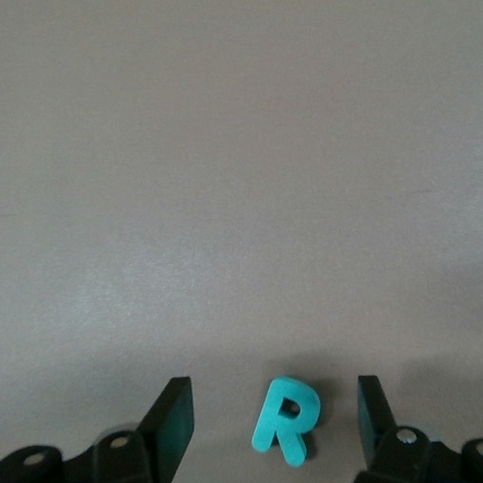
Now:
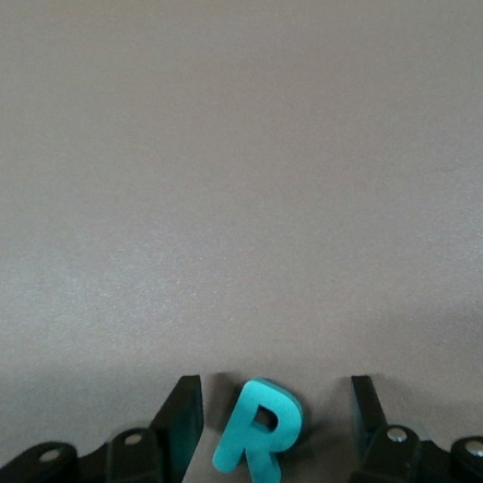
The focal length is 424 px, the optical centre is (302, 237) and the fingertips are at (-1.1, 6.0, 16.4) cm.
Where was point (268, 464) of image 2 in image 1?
[295, 443]
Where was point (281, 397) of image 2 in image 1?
[301, 389]
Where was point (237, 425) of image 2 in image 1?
[268, 413]
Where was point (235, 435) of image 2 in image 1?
[267, 420]
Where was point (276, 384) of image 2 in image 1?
[296, 378]
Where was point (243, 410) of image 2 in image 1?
[272, 400]
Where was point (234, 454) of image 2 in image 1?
[268, 435]
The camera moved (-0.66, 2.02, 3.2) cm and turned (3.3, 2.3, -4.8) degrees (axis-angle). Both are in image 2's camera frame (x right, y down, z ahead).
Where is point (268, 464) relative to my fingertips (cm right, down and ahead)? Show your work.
Same point in image 1: (295, 443)
Lens distortion: small
Without the rotation = (295, 443) rotated by (-3.3, -2.3, 4.8) degrees = (259, 472)
Disparity in x = 259 − 268 = -9 px, too small to triangulate
Depth ≈ 14.9 cm
Right of the camera = (x − centre x) × depth ÷ focal length = (268 − 302) × 14.9 ÷ 424 = -1.2 cm
Down from the camera = (y − centre y) × depth ÷ focal length = (464 − 237) × 14.9 ÷ 424 = 8.0 cm
From the fingertips = (right, down, depth) − fingertips = (-1.2, 8.0, 14.9) − (-1.1, 6.0, 16.4) = (-0.1, 2.0, -1.5) cm
Would closing now pinch that exact spot? no
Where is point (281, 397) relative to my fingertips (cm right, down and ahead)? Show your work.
Same point in image 1: (301, 389)
Lens distortion: small
Without the rotation = (301, 389) rotated by (-3.3, -2.3, 4.8) degrees = (270, 416)
Disparity in y = 416 − 397 = 19 px
Pixels from centre = 416 − 237 = 179 px
Depth = (focal length × move down − pixels from centre × move ahead) ÷ disparity = (424 × 2.02 − 179 × 3.2) ÷ 19 = (856.48 − 572.8) ÷ 19 = 283.68 ÷ 19 = 14.9 cm
Right of the camera = (x − centre x) × depth ÷ focal length = (281 − 302) × 14.9 ÷ 424 = -0.7 cm
Down from the camera = (y − centre y) × depth ÷ focal length = (397 − 237) × 14.9 ÷ 424 = 5.6 cm
From the fingertips = (right, down, depth) − fingertips = (-0.7, 5.6, 14.9) − (-1.1, 6.0, 16.4) = (0.4, -0.4, -1.5) cm
Would closing now pinch that exact spot? yes
